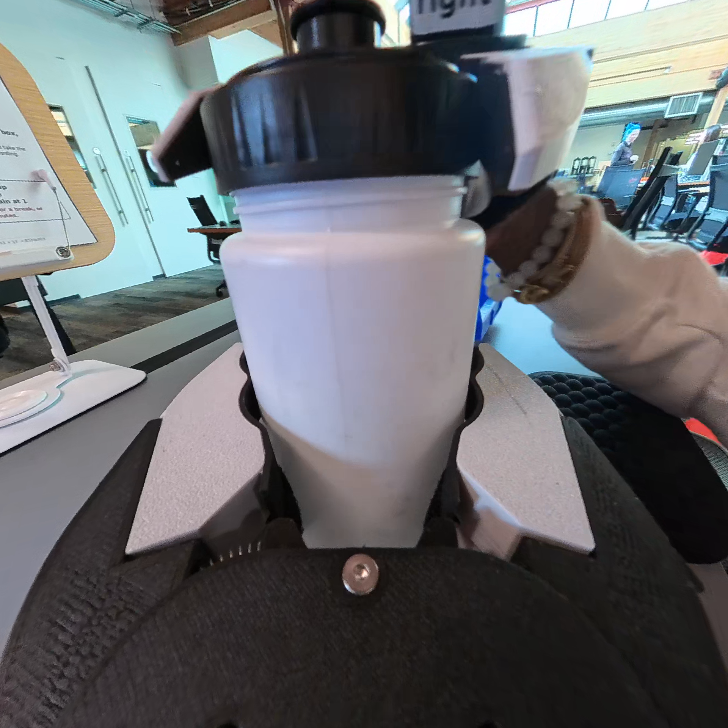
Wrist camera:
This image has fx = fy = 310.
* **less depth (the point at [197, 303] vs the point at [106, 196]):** The point at [197, 303]
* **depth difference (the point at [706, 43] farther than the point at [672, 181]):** 1.27 m
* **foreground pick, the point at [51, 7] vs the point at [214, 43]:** The point at [51, 7]
